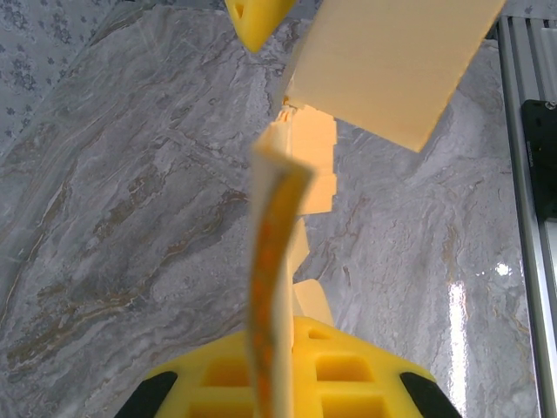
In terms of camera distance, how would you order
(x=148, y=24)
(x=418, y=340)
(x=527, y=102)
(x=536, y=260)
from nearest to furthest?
1. (x=418, y=340)
2. (x=536, y=260)
3. (x=527, y=102)
4. (x=148, y=24)

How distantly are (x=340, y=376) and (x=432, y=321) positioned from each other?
33.9 cm

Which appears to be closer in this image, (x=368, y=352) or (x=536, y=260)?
(x=368, y=352)

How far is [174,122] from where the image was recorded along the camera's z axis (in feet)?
1.68

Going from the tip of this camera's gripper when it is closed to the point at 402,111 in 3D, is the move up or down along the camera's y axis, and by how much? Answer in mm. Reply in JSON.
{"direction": "up", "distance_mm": 58}

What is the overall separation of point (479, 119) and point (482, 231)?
0.18 metres

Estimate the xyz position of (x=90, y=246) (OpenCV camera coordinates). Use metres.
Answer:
(-0.237, 0.046, 0.419)

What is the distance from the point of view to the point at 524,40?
576 mm

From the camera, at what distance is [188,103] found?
53.1 centimetres

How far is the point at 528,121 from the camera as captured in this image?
0.48 meters

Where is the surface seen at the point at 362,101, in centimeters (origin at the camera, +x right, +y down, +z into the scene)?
(1.9, -2.6, 8.2)

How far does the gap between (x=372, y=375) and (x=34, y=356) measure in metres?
0.43

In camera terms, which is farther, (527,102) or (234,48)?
(234,48)

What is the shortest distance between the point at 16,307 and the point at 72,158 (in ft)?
0.69

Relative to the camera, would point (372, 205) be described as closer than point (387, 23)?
No

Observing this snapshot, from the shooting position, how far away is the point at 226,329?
0.37 m

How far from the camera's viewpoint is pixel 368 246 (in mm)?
408

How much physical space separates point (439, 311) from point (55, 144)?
564 mm

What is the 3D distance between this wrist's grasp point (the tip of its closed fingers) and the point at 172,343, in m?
0.31

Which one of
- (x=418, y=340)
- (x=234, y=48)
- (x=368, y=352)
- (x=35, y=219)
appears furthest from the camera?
(x=234, y=48)

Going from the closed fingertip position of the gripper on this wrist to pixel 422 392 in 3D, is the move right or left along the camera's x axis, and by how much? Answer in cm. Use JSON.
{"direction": "right", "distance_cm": 2.2}

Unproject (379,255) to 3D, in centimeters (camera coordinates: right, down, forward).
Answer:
(11.3, 5.4, 40.1)

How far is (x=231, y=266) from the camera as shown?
1.316ft

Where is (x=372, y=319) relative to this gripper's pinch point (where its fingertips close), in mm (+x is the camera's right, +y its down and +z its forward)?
(96, 83, 275)

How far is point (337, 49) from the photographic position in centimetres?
8.3

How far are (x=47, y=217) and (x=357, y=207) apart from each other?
0.40 m

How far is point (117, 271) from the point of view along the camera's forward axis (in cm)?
40.3
